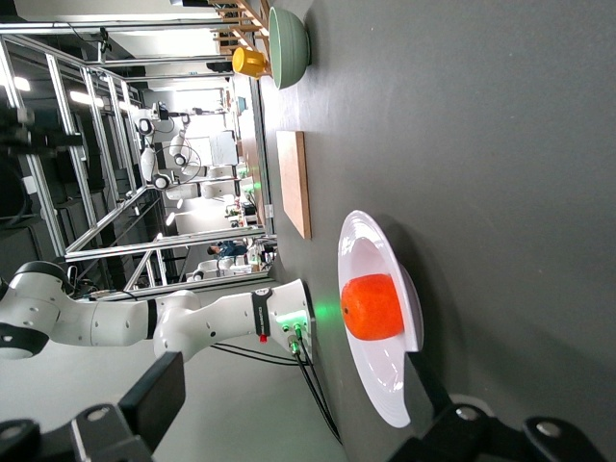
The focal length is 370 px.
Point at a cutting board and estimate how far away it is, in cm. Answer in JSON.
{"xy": [292, 154], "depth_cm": 86.5}
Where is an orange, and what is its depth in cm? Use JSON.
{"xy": [369, 300], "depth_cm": 35.8}
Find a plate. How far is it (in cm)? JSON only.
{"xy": [364, 249], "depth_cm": 42.3}
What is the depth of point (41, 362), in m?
1.154
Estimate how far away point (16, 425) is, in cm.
10.3
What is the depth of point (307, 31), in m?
0.630
